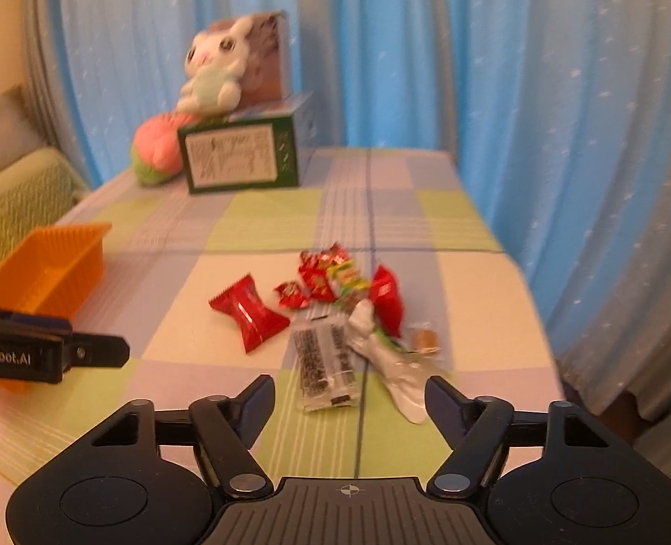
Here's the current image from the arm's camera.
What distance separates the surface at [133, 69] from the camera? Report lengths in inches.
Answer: 35.1
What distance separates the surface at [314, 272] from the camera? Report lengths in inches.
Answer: 14.5
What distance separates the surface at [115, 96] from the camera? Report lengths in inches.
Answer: 39.2
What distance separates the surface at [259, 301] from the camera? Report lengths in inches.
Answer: 12.4
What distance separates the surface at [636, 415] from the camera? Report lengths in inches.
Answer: 34.0
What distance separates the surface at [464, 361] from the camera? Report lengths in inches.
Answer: 11.1
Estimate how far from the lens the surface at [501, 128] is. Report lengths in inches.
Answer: 27.4
